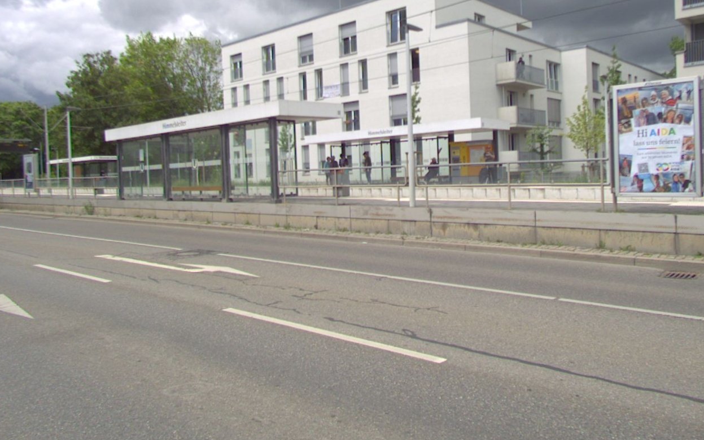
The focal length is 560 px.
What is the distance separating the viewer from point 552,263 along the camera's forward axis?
8.87m

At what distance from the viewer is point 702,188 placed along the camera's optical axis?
8568mm

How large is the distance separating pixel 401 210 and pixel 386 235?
0.76m

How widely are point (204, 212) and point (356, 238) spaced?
7091 millimetres

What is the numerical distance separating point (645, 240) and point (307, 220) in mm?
8264

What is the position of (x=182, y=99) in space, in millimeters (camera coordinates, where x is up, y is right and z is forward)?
(12869, -18639, 61984)

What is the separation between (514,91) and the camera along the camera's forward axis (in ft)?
134

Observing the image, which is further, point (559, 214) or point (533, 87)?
point (533, 87)

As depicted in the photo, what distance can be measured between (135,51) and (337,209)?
194ft

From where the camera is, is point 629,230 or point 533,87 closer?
point 629,230

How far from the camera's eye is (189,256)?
10.5 meters

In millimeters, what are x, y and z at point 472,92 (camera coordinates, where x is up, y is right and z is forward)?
(8168, 7960, 36322)

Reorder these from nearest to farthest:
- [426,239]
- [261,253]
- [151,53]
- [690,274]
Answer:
[690,274]
[261,253]
[426,239]
[151,53]

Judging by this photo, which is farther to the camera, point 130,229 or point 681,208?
point 130,229

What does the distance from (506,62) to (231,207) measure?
27.1 meters

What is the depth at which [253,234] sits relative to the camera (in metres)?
14.7

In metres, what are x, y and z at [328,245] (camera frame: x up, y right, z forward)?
(-0.51, -0.49, 11.75)

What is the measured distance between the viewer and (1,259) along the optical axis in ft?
35.1

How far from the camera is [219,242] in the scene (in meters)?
12.9

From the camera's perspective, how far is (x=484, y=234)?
36.8ft

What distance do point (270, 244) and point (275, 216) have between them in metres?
3.75

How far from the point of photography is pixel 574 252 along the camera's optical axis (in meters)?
9.48

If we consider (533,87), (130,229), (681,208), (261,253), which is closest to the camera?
(681,208)
